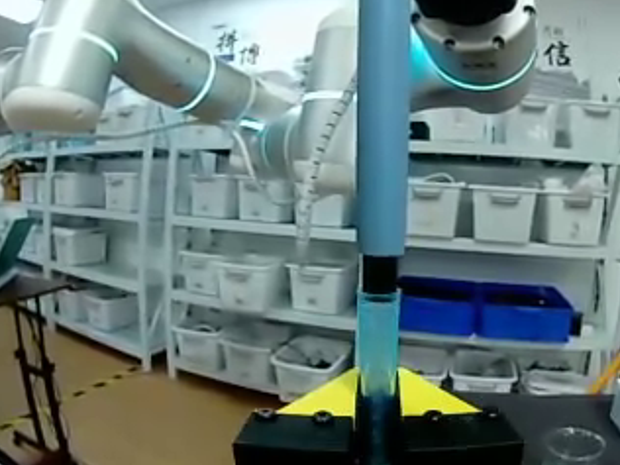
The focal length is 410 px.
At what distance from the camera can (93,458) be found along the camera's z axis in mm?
1372

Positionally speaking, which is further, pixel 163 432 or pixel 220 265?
pixel 220 265

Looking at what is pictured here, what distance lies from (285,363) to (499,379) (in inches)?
38.27

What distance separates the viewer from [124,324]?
8.894 feet

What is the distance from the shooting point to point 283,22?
2570 mm

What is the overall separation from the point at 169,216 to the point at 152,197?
352 mm

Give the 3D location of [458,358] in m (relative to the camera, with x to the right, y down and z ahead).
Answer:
(0.747, 0.658, 1.972)

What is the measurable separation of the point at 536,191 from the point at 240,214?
146.6cm

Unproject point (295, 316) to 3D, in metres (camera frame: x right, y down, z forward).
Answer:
(-0.077, 0.405, 1.975)

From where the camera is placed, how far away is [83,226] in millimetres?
3058

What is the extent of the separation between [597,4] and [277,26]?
2119 mm

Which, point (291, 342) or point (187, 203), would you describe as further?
point (187, 203)

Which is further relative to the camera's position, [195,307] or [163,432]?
[195,307]

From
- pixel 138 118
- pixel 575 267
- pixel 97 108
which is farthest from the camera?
pixel 138 118

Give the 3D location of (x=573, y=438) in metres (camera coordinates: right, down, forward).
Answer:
(0.260, 0.218, 0.323)

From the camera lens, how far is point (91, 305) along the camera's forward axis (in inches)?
103.72

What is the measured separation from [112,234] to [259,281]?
1765 millimetres

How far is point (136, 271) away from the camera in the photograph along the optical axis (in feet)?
9.147

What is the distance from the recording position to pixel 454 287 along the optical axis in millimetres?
2088

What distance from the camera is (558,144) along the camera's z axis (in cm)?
157.2

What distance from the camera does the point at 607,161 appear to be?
1406mm

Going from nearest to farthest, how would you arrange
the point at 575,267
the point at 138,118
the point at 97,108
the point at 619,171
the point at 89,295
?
the point at 97,108, the point at 619,171, the point at 575,267, the point at 138,118, the point at 89,295

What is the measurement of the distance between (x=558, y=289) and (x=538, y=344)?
64.6 cm
